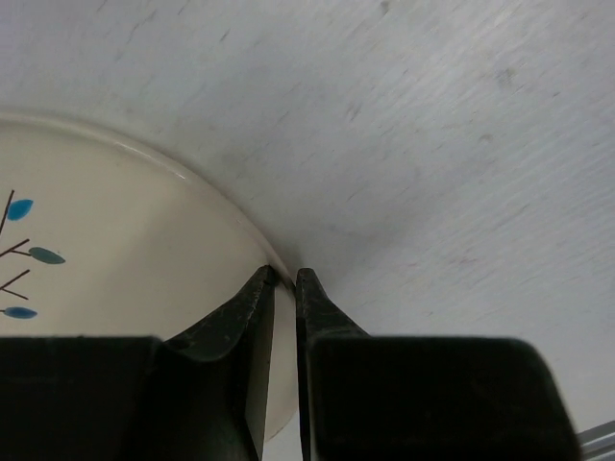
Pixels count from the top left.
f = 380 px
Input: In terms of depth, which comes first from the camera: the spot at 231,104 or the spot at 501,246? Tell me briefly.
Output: The nearer one is the spot at 231,104.
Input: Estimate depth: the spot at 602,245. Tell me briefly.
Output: Its depth is about 15.1 cm.
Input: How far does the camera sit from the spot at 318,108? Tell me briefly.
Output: 12.6 cm from the camera.
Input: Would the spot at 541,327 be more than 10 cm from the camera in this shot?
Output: yes
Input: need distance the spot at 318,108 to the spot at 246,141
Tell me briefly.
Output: About 2.8 cm, straight-line.
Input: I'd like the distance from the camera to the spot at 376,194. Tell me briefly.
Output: Maybe 14.2 cm.
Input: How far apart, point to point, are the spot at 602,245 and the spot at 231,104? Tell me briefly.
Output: Just about 15.5 cm.
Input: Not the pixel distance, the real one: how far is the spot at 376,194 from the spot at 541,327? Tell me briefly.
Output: Looks like 10.6 cm.
